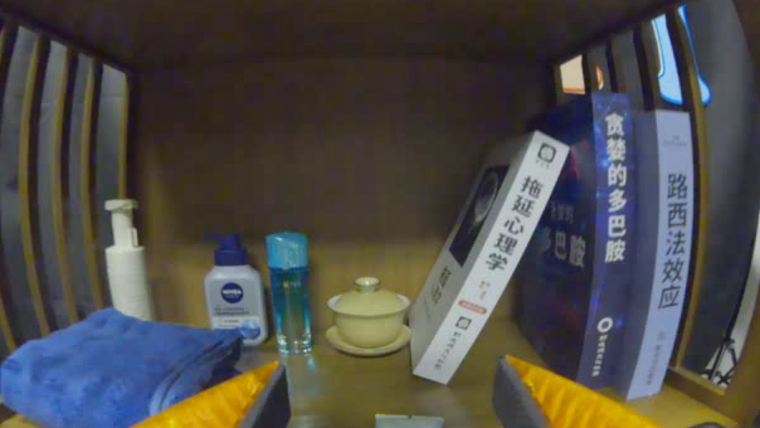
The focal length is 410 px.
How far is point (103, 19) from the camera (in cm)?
26.5
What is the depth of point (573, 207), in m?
0.314
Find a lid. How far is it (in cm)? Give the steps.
Location: (365, 302)
Edge pixels: (332, 297), (404, 297)
Size in the image = 404 - 332 = 72 px
Actual size ~ 7.4 cm
Depth = focal length * actual size / size in the image = 410 * 7.4 / 72 = 42.1 cm
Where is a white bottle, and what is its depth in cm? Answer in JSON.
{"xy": [237, 305], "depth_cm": 41.3}
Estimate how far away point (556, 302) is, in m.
0.338
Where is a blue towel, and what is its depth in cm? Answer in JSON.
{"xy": [113, 368], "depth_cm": 21.3}
